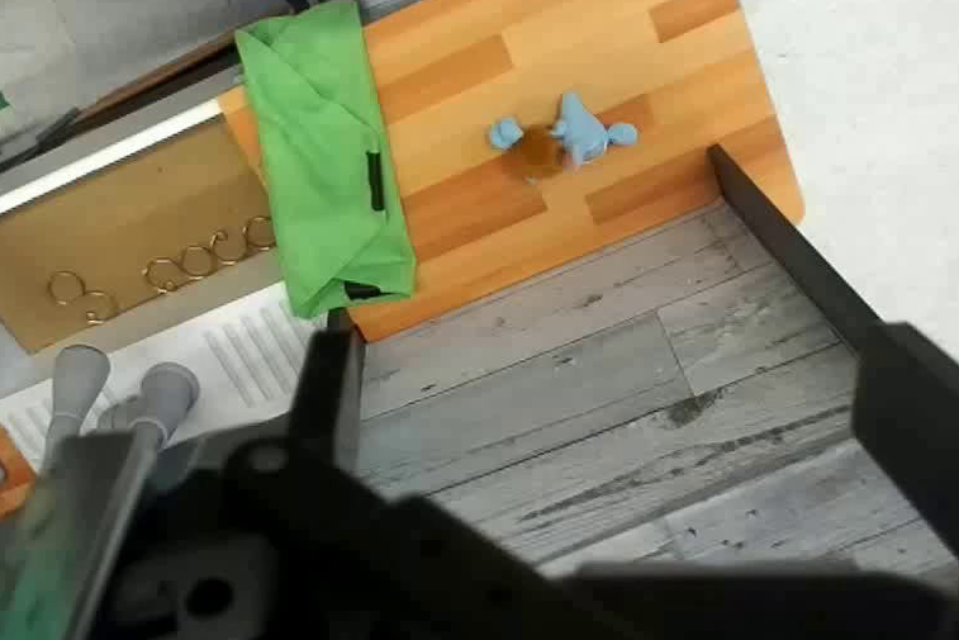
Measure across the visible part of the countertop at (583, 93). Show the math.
Real span ≈ 28.8 cm
Edge pixels: (392, 148), (753, 46)
Span in the image = √((753 - 392)² + (148 - 46)²) = 375 px
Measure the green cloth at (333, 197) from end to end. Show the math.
Real span ≈ 23.7 cm
Edge pixels: (293, 15), (357, 304)
Span in the image = √((357 - 293)² + (304 - 15)²) = 296 px
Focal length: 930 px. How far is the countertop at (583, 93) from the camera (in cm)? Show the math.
Distance = focal length · real span / span in the image = 930 · 28.8 / 375 = 71.4 cm
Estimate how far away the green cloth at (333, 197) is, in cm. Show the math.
Distance = focal length · real span / span in the image = 930 · 23.7 / 296 = 74.5 cm
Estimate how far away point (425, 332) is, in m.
0.796
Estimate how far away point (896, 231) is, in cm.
137.1
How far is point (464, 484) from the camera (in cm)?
61.5
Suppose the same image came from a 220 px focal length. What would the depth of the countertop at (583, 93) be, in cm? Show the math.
Distance = focal length · real span / span in the image = 220 · 28.8 / 375 = 16.9 cm
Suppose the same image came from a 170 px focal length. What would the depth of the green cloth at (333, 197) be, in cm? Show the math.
Distance = focal length · real span / span in the image = 170 · 23.7 / 296 = 13.6 cm
